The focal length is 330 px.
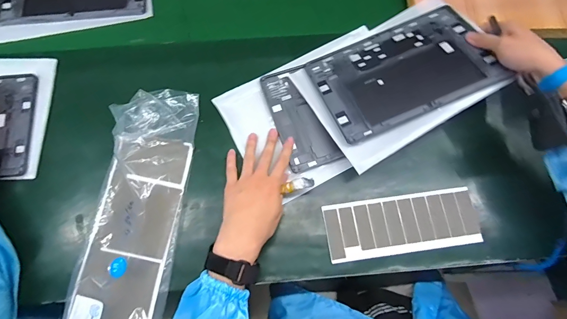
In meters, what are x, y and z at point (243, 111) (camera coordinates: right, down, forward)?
(-0.063, -0.077, 0.522)

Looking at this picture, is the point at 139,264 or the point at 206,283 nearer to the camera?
the point at 206,283

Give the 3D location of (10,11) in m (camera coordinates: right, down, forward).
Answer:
(-0.477, -0.259, 0.578)

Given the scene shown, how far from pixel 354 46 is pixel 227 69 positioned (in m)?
0.220

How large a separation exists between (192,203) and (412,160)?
0.334 metres

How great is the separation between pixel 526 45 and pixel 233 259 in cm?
46.6

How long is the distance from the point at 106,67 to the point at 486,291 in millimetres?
1124

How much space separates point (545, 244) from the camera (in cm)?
47.3

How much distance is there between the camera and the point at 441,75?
1.599 feet

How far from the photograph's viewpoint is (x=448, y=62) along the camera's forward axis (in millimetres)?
495

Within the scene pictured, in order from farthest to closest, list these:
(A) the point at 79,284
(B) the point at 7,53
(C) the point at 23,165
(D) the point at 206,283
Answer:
(B) the point at 7,53 → (C) the point at 23,165 → (A) the point at 79,284 → (D) the point at 206,283

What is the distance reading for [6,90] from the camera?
20.60 inches

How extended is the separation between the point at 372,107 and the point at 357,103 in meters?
0.022

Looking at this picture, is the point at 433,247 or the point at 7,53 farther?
the point at 7,53

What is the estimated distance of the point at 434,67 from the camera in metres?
0.497

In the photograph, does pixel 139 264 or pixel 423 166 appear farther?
pixel 423 166

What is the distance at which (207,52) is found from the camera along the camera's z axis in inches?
22.31

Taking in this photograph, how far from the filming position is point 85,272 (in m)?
0.437

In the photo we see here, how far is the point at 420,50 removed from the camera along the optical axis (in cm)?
51.1

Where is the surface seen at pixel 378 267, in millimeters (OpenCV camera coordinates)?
(132, 150, 461)

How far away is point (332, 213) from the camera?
48.0 cm

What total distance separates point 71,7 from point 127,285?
19.37 inches

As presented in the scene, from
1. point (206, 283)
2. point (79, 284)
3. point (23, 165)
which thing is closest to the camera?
point (206, 283)
